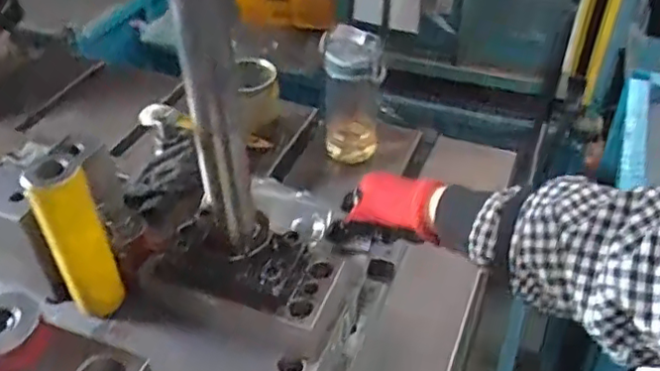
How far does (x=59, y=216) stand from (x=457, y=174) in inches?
25.52

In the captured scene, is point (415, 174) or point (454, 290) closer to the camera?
point (454, 290)

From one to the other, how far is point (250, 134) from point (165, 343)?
378 mm

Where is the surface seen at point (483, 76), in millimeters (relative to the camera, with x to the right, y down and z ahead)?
(404, -287, 1672)

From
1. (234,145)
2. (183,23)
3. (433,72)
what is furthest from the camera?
(433,72)

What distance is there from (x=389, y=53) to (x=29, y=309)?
1.438 meters

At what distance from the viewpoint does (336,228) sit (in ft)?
1.960

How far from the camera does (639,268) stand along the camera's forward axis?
1.182ft

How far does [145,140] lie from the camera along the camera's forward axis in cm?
82.4

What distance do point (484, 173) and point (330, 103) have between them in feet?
0.920

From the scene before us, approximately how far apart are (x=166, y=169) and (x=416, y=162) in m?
0.377

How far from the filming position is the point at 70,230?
45.8 cm

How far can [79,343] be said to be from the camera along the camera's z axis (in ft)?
1.224

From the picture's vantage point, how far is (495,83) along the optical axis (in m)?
1.720

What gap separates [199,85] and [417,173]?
2.100ft

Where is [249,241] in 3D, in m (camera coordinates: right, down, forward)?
(-0.058, 0.040, 0.454)

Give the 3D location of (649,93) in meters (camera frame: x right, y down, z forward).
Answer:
(0.564, -0.162, 1.116)

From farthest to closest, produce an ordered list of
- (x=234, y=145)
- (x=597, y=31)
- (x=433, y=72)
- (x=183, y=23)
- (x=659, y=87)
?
(x=433, y=72), (x=659, y=87), (x=597, y=31), (x=234, y=145), (x=183, y=23)

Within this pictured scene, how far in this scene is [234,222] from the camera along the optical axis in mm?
446

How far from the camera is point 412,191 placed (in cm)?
56.6

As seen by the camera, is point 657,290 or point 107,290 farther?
point 107,290

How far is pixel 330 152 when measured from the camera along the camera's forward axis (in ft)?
2.869

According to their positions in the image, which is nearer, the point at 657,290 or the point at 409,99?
the point at 657,290
